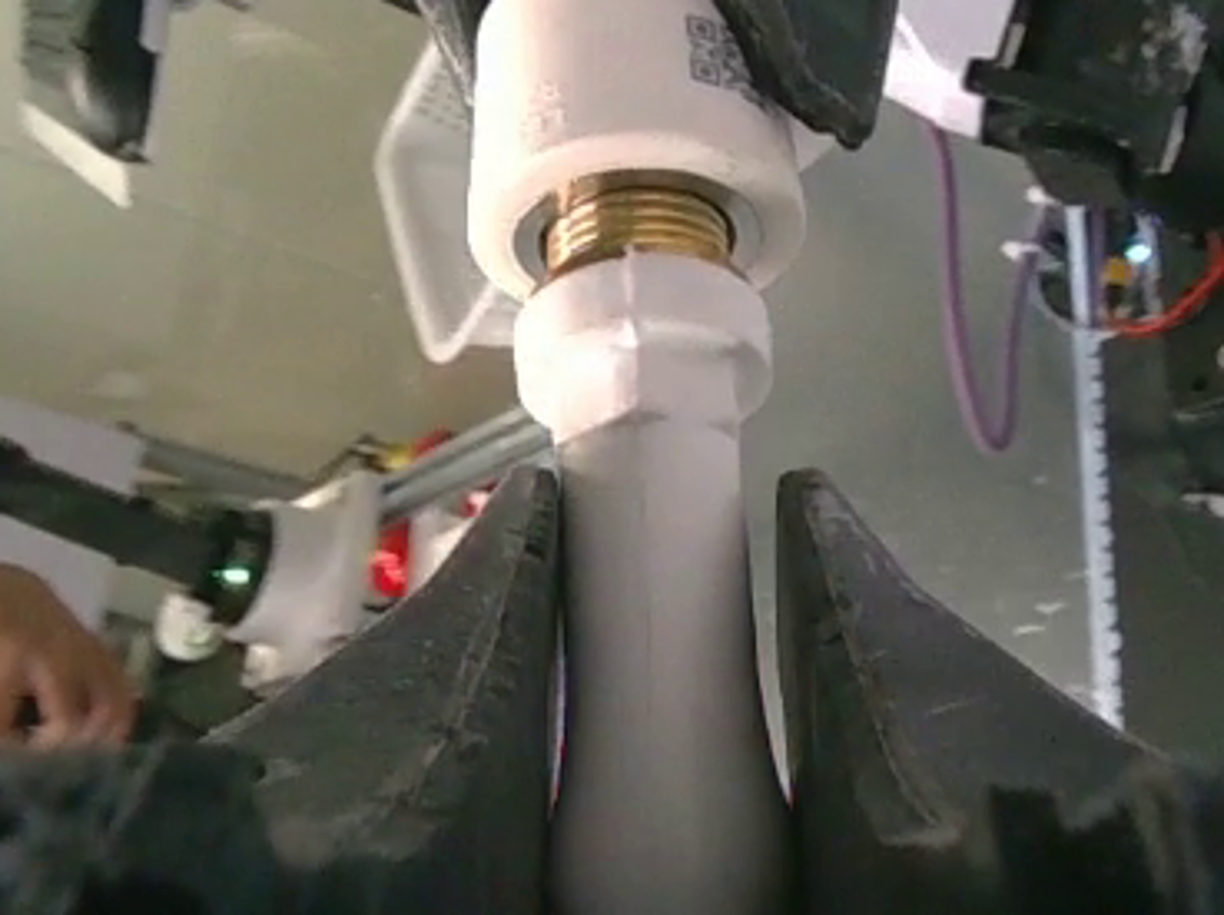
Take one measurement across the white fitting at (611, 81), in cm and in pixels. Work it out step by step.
Actual span ≈ 3.1 cm
Edge pixels: (474, 89), (743, 75)
Span in pixels = √((743 − 474)² + (89 − 75)²) = 269 px
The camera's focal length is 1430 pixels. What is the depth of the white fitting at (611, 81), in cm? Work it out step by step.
Distance = focal length × actual span ÷ span in pixels = 1430 × 3.1 ÷ 269 = 16.5 cm
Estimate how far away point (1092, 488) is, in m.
0.600
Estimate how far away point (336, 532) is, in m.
1.089
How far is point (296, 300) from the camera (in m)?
2.040
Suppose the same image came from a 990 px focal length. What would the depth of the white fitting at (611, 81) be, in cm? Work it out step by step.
Distance = focal length × actual span ÷ span in pixels = 990 × 3.1 ÷ 269 = 11.4 cm
